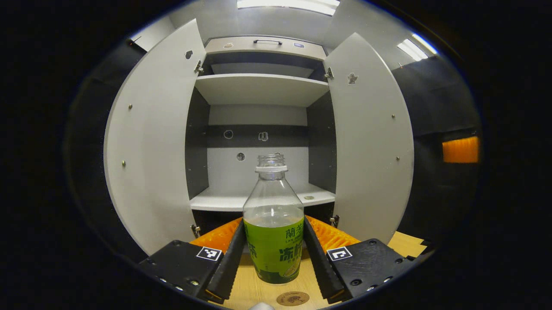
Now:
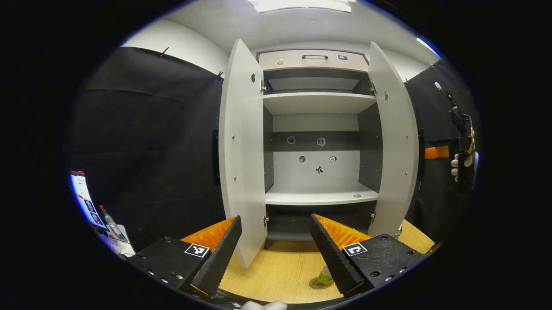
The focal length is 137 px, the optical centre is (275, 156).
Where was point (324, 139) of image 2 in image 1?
[267, 133]
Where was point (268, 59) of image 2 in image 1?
[217, 43]
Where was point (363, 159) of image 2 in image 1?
[312, 156]
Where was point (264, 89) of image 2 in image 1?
[200, 70]
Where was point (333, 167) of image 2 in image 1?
[277, 165]
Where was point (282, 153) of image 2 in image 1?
[218, 149]
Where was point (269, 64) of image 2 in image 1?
[216, 48]
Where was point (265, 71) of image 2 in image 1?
[208, 54]
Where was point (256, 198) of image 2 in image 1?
[174, 200]
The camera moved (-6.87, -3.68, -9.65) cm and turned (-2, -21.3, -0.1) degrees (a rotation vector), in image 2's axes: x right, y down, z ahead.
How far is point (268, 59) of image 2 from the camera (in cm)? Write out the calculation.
In image 1: (217, 43)
Lens distortion: too large to triangulate
Estimated depth ≈ 46.7 cm
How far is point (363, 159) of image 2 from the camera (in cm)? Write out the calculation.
In image 1: (312, 156)
Lens distortion: too large to triangulate
Estimated depth ≈ 59.3 cm
